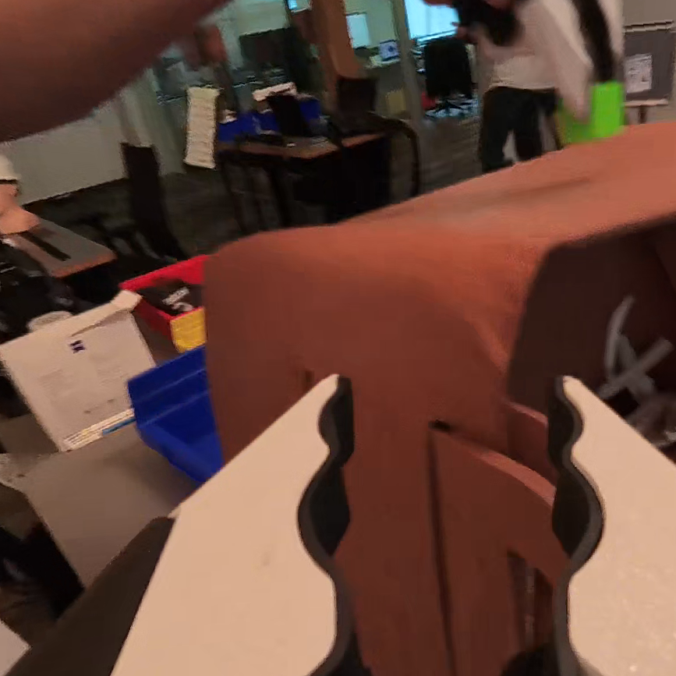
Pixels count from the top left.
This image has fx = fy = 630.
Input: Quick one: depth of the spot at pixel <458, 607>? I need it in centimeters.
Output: 26.1 centimeters.
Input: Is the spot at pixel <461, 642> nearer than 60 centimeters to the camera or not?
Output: Yes.
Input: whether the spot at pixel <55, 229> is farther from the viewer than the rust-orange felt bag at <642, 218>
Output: Yes.
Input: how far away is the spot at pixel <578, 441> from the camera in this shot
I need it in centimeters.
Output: 10.1 centimeters.
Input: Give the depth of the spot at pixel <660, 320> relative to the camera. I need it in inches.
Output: 23.9 inches.
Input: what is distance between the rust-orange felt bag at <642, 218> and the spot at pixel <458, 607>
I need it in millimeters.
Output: 180 millimeters.
